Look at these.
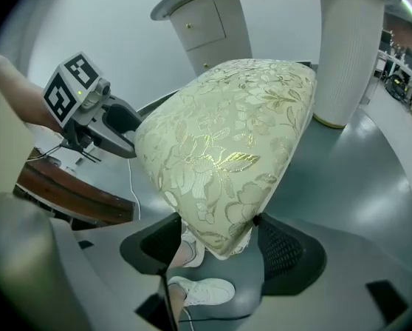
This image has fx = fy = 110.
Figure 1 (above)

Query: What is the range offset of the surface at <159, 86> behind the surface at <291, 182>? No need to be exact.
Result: 683 millimetres
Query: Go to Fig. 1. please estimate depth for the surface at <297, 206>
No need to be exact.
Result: 358 millimetres
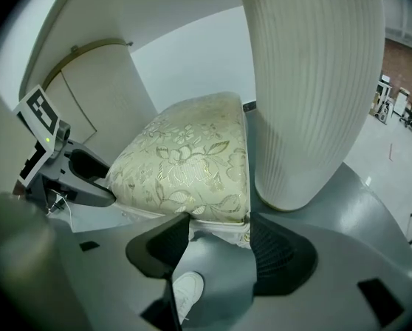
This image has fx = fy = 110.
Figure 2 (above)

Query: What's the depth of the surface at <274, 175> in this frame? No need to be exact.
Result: 288 millimetres
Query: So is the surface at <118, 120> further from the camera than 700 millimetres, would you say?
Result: no
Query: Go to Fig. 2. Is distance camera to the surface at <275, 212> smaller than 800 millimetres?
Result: yes
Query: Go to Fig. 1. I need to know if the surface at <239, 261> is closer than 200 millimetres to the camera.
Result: no
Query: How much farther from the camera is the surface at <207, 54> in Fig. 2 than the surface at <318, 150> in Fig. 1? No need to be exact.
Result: 248 millimetres
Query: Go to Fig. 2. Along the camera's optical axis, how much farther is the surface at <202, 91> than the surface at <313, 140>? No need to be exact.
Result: 704 millimetres
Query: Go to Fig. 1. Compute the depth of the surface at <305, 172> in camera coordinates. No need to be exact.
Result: 391 millimetres
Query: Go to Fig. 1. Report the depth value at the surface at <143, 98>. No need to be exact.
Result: 1195 millimetres
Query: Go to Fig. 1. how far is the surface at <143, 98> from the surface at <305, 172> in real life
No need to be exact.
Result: 1723 millimetres
